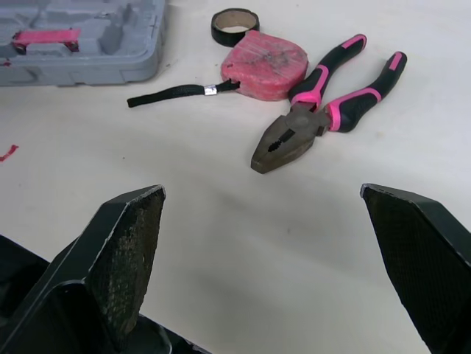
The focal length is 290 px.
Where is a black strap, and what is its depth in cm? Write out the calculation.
Position in the image: (185, 90)
Edges: (127, 101), (239, 83)
Size in pixels = sqrt((239 - 127)^2 + (101 - 83)^2) = 113 px
Physical size: about 8.4 cm
Distance = focal length * physical size / size in pixels = 290 * 8.4 / 113 = 21.6 cm
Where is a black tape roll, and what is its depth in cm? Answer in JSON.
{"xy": [229, 18], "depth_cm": 26.8}
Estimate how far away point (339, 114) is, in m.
0.187
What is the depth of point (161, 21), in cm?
24.3
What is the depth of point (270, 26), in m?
0.268
